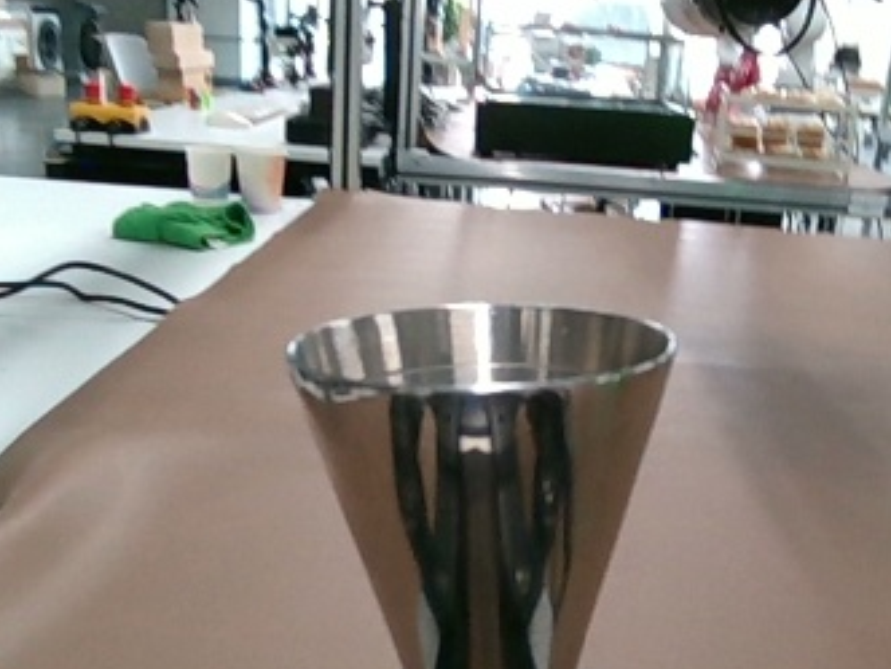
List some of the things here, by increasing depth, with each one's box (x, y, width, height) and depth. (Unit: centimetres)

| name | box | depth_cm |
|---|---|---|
| green cloth | [113, 202, 142, 48] | 127.6 |
| paper cup | [236, 148, 48, 67] | 150.9 |
| paper cup | [185, 145, 46, 57] | 151.5 |
| black storage bin | [475, 97, 220, 72] | 223.9 |

